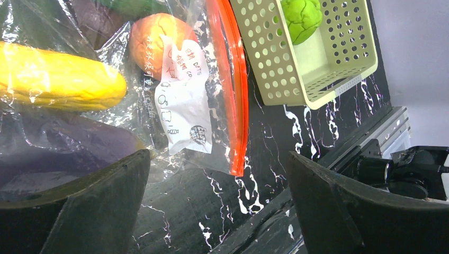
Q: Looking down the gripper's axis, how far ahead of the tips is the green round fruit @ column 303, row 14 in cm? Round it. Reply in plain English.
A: The forward offset of the green round fruit @ column 303, row 14 from the gripper's fingertips along the approach axis is 23 cm.
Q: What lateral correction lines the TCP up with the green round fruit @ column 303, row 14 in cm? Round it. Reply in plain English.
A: The lateral move that lines the hand up with the green round fruit @ column 303, row 14 is 11 cm to the right.
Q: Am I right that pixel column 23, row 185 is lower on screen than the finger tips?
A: Yes.
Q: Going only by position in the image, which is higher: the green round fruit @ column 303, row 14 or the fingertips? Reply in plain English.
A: The green round fruit @ column 303, row 14 is higher in the image.
